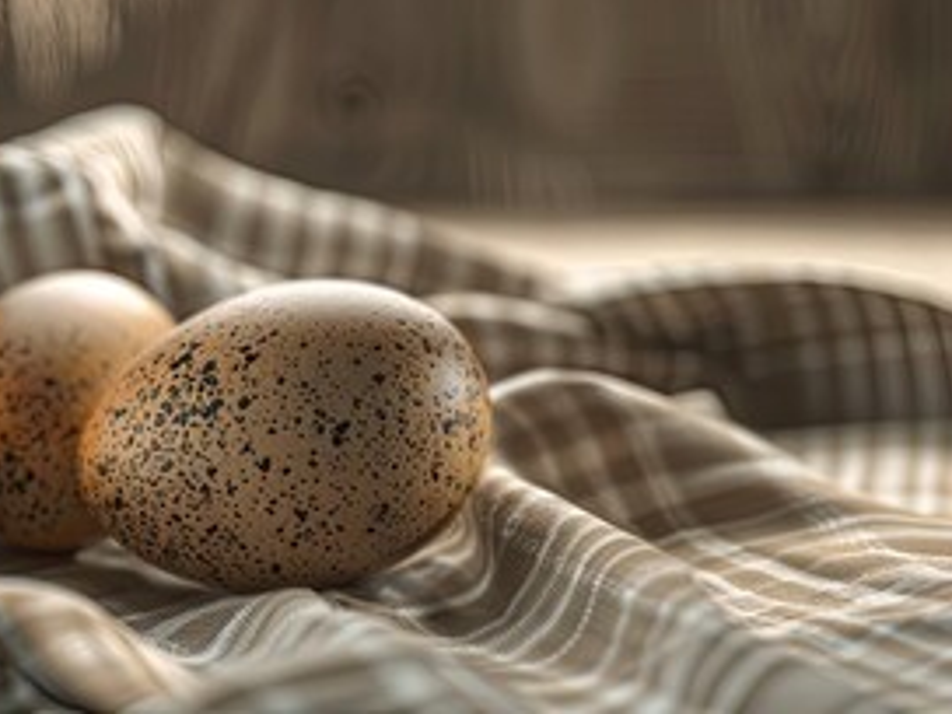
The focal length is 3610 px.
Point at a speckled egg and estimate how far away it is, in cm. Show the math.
Location: (288, 439)
Endpoints: (82, 488), (484, 390)
Apparent size = √((484 - 82)² + (488 - 390)²) = 414 px
Real size ≈ 4.6 cm
Depth = focal length · real size / apparent size = 3610 · 4.6 / 414 = 40.1 cm
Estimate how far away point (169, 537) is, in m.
0.398
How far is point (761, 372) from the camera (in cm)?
52.1
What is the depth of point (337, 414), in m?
0.394
